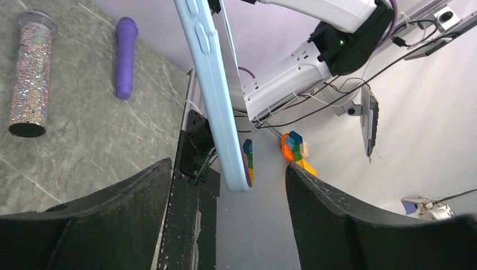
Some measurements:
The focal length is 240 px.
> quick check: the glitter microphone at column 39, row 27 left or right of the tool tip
left
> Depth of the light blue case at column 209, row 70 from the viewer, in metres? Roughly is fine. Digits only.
0.10
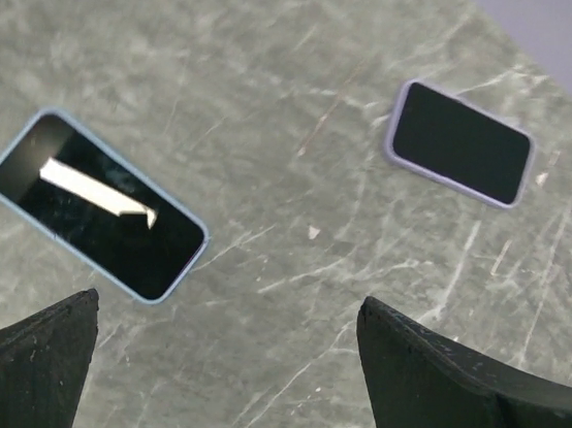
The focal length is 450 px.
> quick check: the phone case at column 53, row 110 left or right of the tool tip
left
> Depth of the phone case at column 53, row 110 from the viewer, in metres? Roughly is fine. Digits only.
0.32
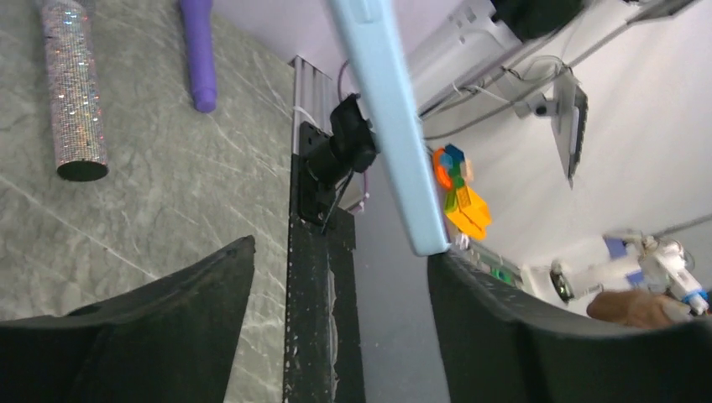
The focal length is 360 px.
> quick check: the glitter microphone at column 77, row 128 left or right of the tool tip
left
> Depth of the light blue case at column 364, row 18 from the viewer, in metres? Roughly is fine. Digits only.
0.08
